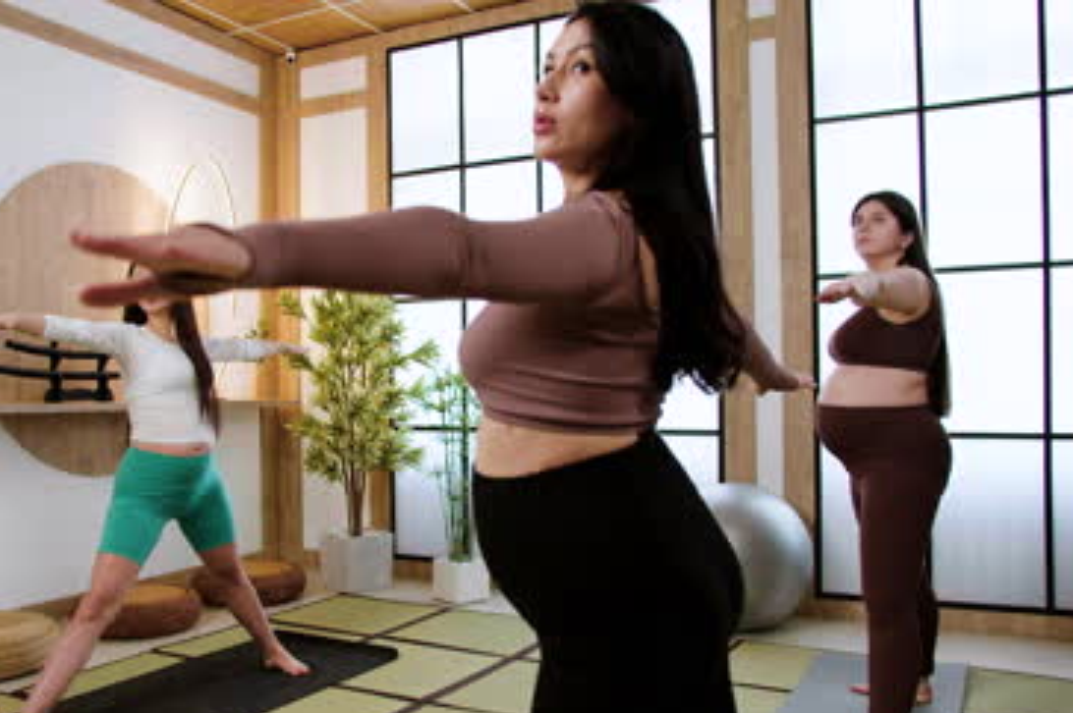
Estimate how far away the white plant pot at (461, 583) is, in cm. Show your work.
Opposite edges: (431, 581), (490, 581)
Actual size: about 29.0 cm
Apparent size = 490 - 431 = 59 px
Focal length: about 980 px
Distance from the camera = focal length * actual size / apparent size = 980 * 29.0 / 59 = 481.7 cm
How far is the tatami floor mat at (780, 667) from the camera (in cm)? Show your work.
Opposite edges: (731, 653), (809, 664)
Actual size: about 29.3 cm
Apparent size = sqrt((809 - 731)^2 + (664 - 653)^2) = 79 px
Distance from the camera = focal length * actual size / apparent size = 980 * 29.3 / 79 = 363.5 cm
